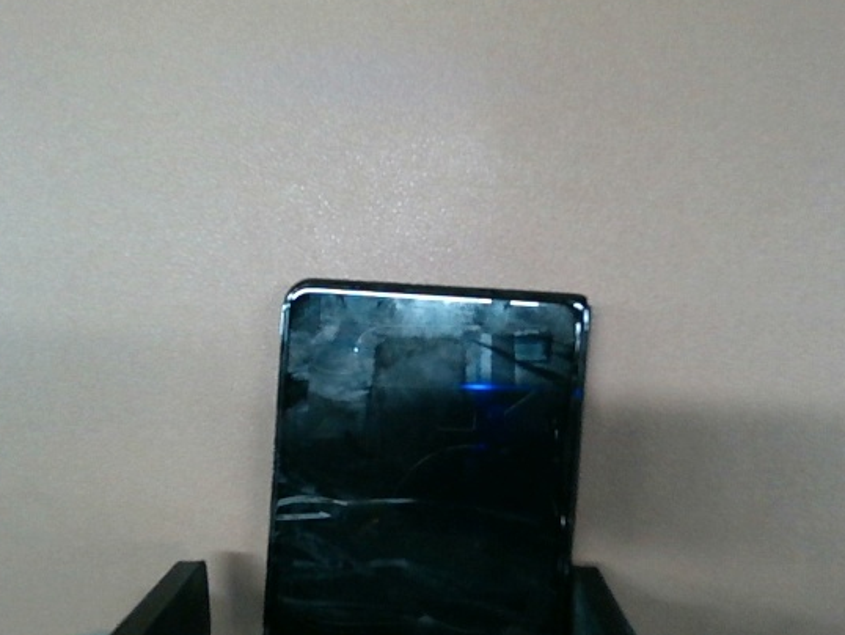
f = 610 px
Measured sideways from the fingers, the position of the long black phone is 0.9 centimeters right.
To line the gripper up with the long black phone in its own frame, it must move 2.9 centimeters up.
